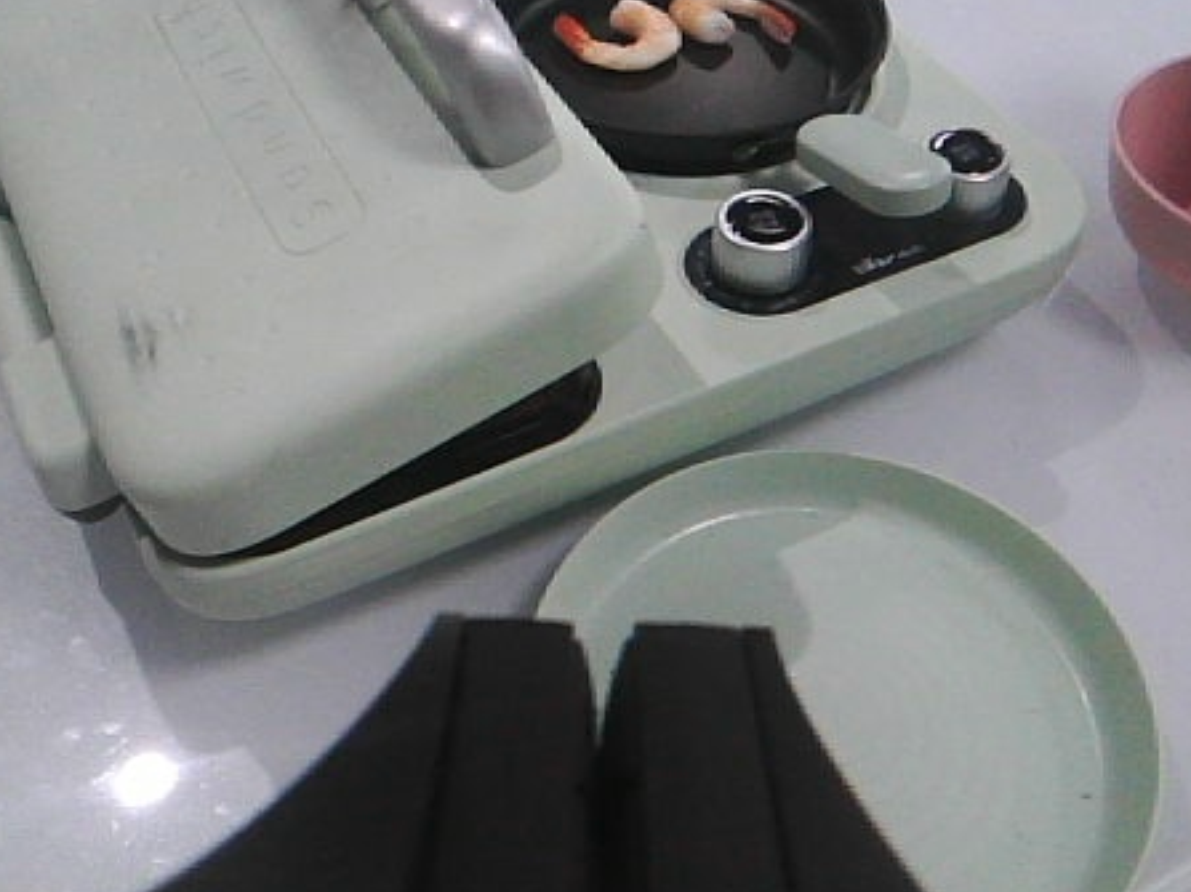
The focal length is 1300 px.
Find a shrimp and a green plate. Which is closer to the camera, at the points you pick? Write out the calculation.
Shrimp: pixel (702, 11), depth: about 54.5 cm
Green plate: pixel (968, 680), depth: about 40.4 cm
Comparison: 40.4 < 54.5
Closer: green plate
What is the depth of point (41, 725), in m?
0.400
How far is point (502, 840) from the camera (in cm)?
8.5
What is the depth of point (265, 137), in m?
0.401
